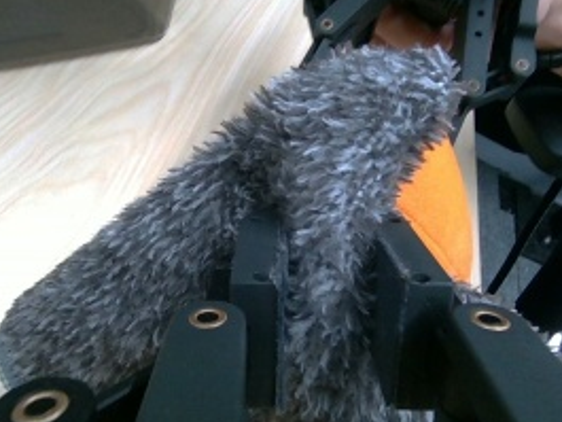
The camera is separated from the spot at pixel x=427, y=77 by 4 inches.
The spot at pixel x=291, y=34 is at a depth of 16 inches.
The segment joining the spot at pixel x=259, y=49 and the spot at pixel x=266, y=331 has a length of 13 inches.
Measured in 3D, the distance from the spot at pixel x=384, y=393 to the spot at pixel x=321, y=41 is 6 inches.
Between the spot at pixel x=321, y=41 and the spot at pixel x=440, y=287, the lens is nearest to the spot at pixel x=440, y=287.
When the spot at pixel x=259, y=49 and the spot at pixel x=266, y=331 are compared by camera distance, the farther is the spot at pixel x=259, y=49.
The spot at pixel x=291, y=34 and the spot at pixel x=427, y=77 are 13 inches apart.
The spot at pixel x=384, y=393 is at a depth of 3 inches.
